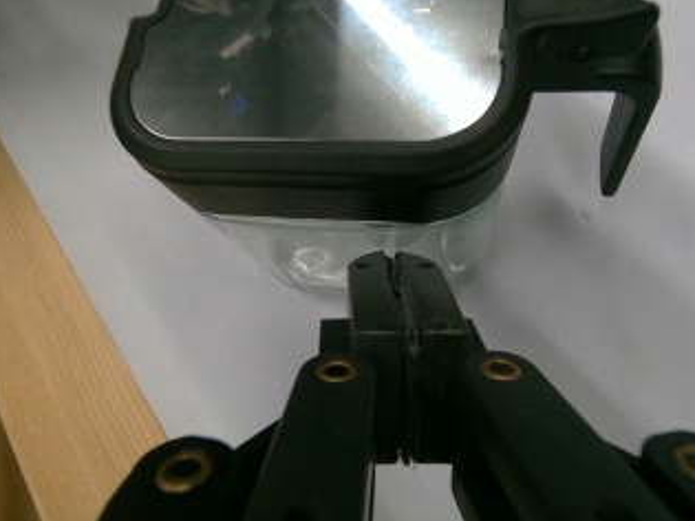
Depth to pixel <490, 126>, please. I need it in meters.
approx. 0.078 m
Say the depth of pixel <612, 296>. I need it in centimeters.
approx. 14.3 cm
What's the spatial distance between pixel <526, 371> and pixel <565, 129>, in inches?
approx. 4.8 in
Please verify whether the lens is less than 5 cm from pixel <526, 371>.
no
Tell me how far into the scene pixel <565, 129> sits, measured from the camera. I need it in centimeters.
approx. 16.2 cm
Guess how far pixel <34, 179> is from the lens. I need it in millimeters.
approx. 199 mm
